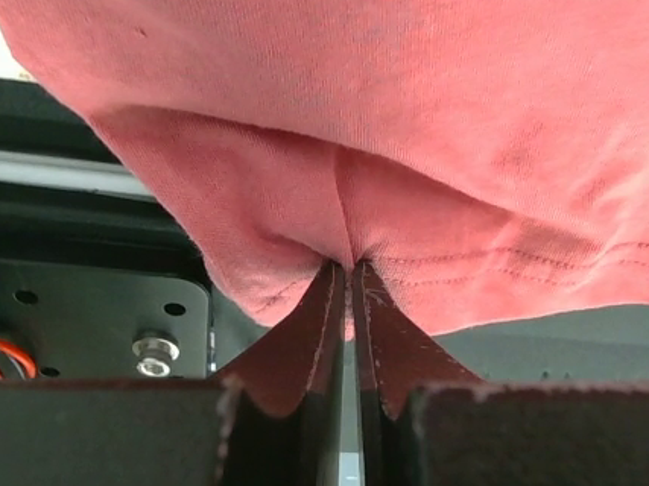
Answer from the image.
[request] Which would the camera see as farther away: the spot at pixel <248, 298> or the spot at pixel <377, 135>?
[reply] The spot at pixel <248, 298>.
[request] Report the depth value at the spot at pixel <43, 160>.
[reply] 15.1 centimetres.
[request] the spot at pixel <590, 252> further than 9.5 centimetres from cam
[reply] Yes.
[request] What's the depth of the spot at pixel <395, 474> in this frame?
[reply] 4.4 centimetres.
